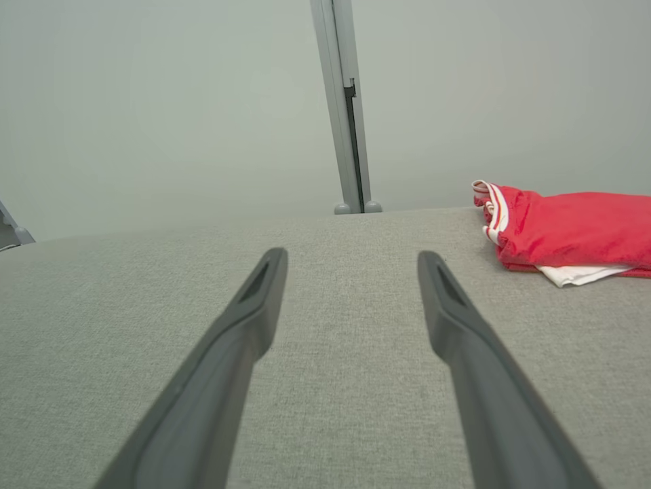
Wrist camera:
pixel column 318, row 461 depth estimate = 20 cm
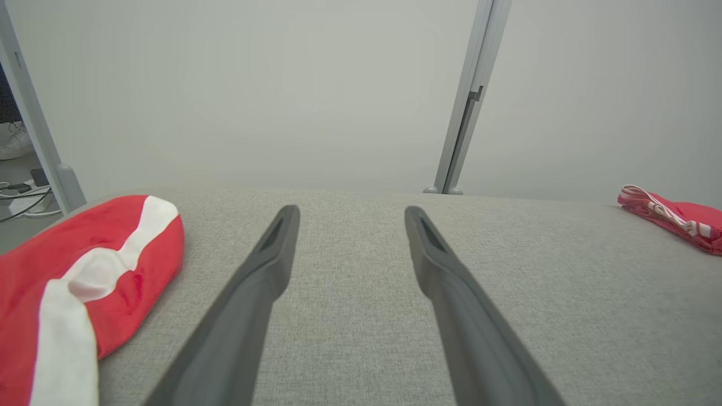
pixel column 145, row 292 depth estimate = 20 cm
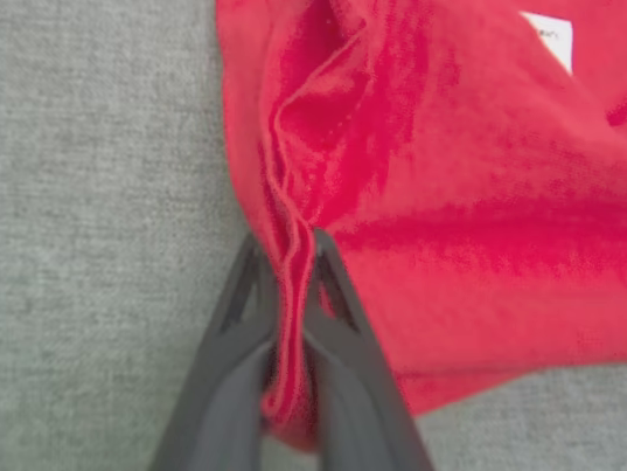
pixel column 424, row 209 depth estimate = 12 cm
